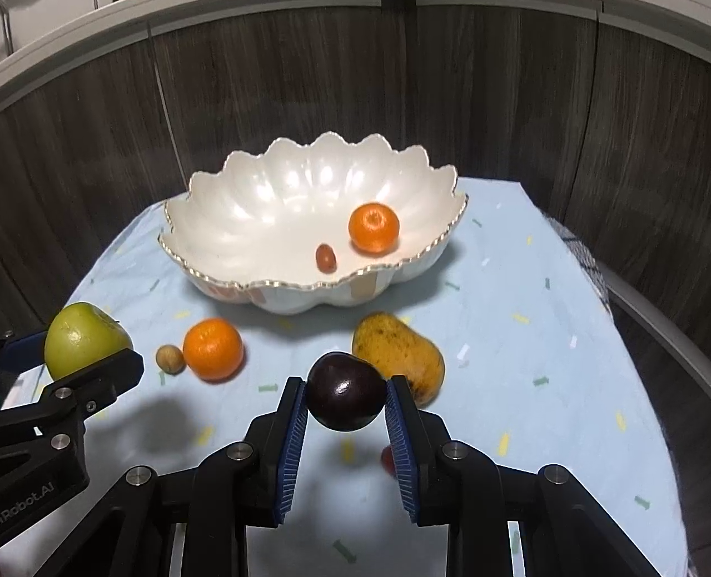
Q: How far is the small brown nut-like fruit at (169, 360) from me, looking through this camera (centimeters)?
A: The small brown nut-like fruit at (169, 360) sits about 22.2cm away.
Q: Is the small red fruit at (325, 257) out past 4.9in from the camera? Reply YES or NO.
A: YES.
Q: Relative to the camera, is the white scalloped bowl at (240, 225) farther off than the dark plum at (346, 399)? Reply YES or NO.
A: YES.
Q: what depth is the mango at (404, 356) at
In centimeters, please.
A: The camera is 19.9cm from the mango at (404, 356).
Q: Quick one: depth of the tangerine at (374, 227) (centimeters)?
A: 29.7cm or so.
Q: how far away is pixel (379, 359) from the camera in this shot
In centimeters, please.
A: It's 20.3cm away.
